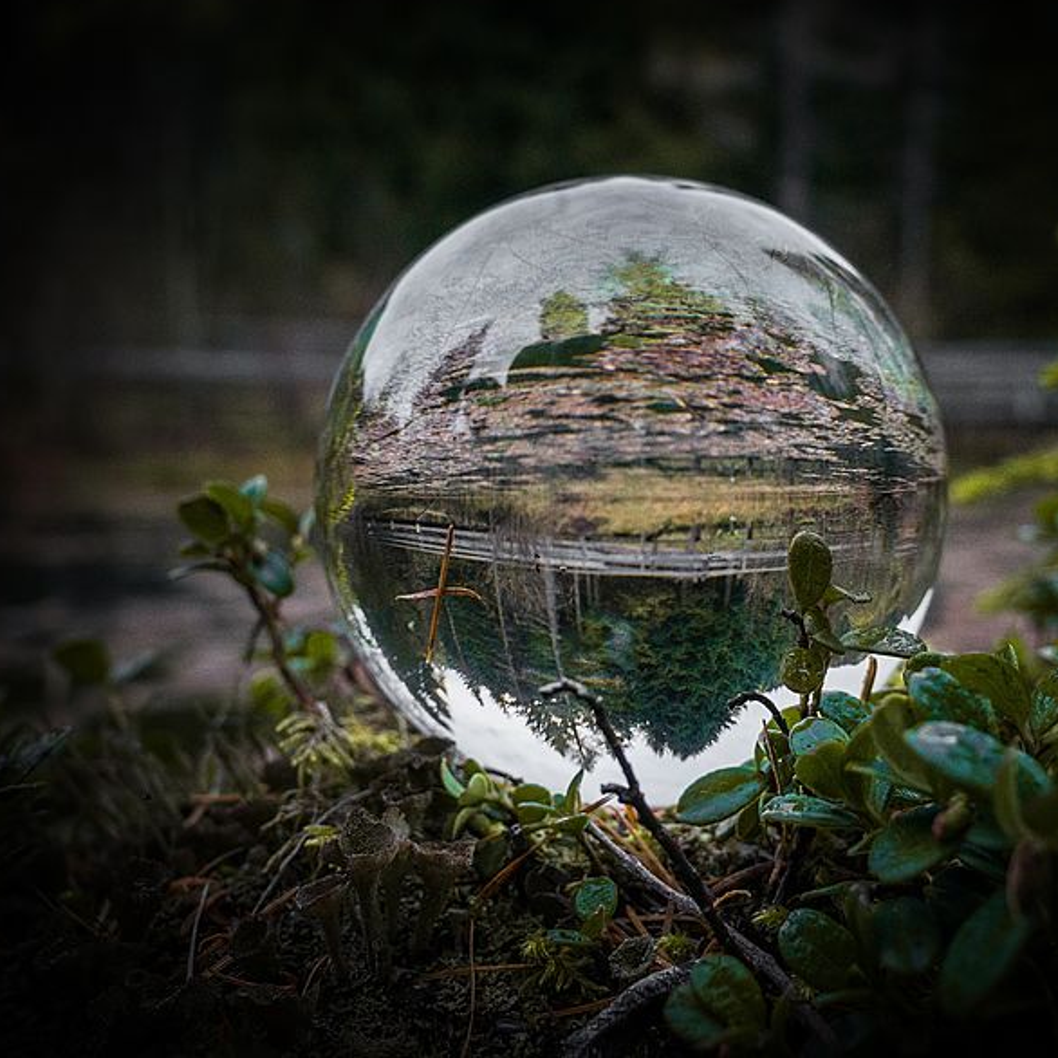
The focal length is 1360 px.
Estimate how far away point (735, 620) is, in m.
0.178
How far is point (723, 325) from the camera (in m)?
0.184
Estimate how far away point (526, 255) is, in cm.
19.0
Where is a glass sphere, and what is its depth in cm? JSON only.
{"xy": [621, 475], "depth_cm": 17.5}
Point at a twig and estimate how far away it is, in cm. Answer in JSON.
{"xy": [683, 863], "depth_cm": 15.2}
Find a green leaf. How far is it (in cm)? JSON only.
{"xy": [972, 757], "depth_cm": 13.1}
